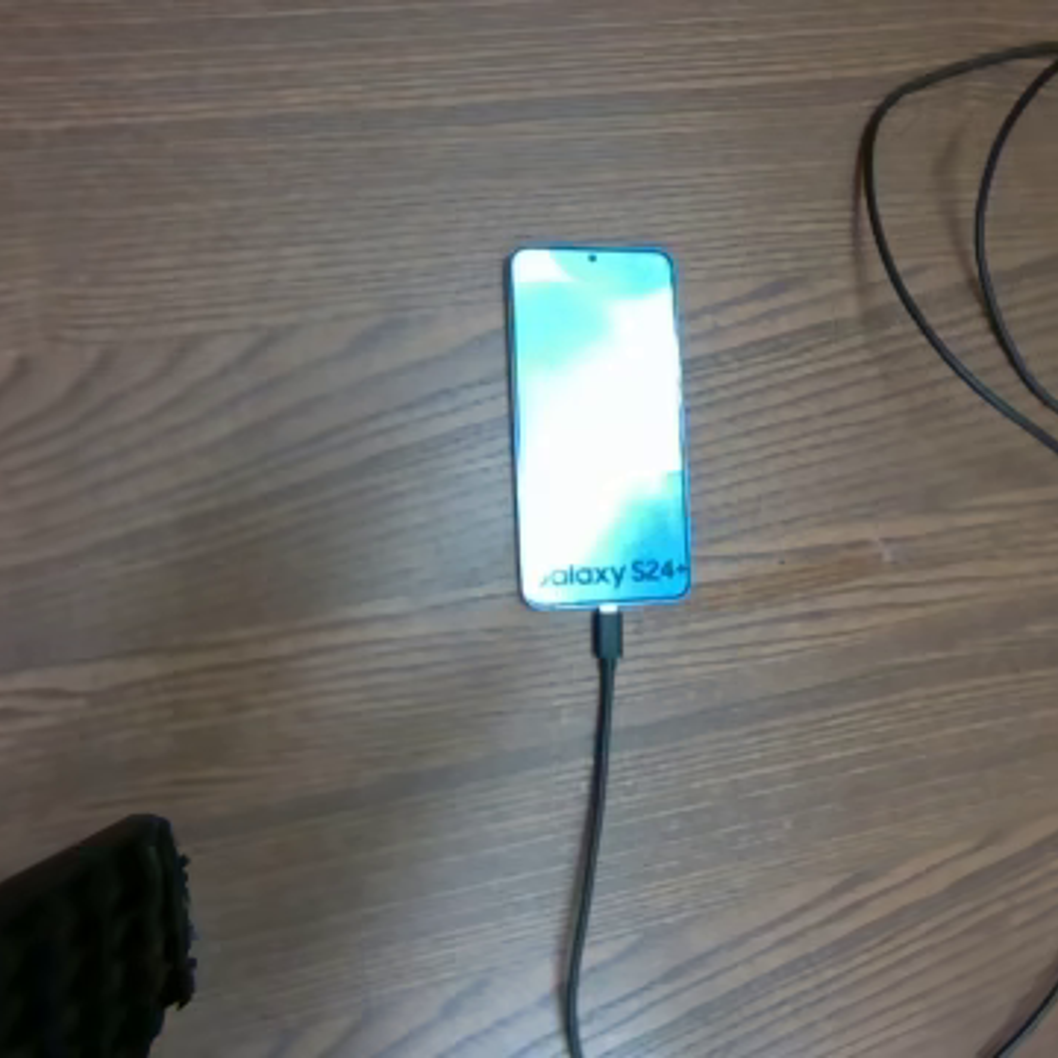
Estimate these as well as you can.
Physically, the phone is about 157 mm in length.
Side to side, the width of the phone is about 76 mm.
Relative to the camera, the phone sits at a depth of 420 mm.
